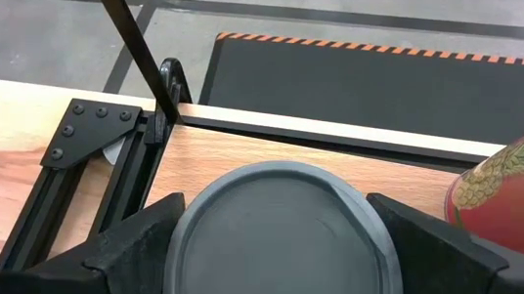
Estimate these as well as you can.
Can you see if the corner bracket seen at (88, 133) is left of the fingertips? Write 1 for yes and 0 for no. 1
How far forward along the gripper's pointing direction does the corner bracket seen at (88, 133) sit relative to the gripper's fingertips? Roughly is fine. Roughly 0.14 meters
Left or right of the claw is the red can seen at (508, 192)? Right
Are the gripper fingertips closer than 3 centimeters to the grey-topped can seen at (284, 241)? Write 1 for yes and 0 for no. 1
